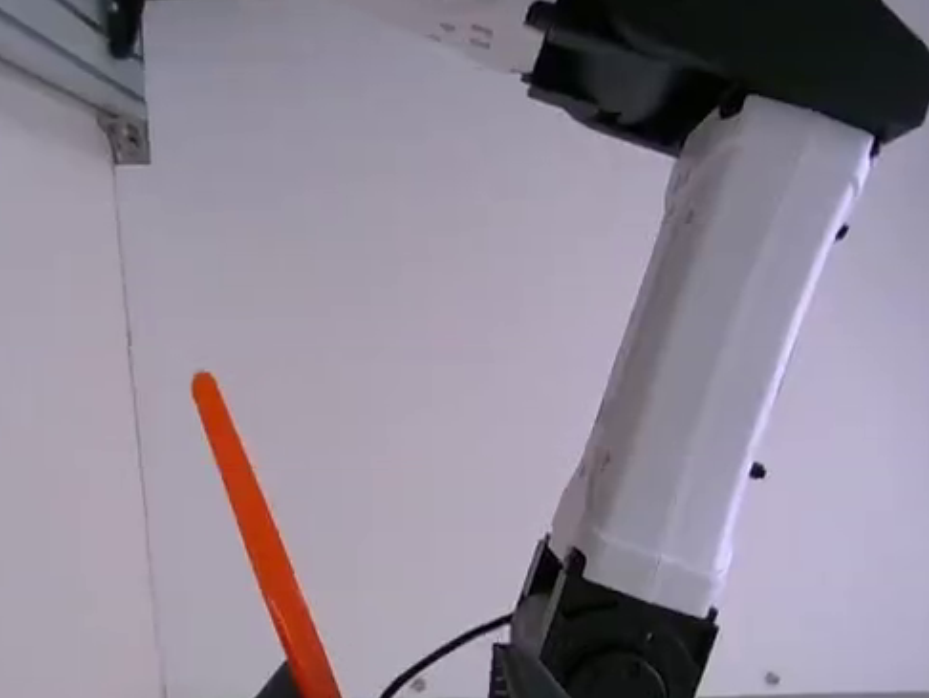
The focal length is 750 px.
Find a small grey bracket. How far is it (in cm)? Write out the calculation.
Position in the image: (125, 130)
Endpoints: (124, 117), (124, 165)
Apparent span = 165 - 117 = 48 px
Real span ≈ 4.7 cm
Distance = focal length * real span / apparent span = 750 * 4.7 / 48 = 73.4 cm
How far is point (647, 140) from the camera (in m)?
0.321
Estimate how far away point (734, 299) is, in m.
0.260
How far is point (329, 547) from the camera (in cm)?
85.3
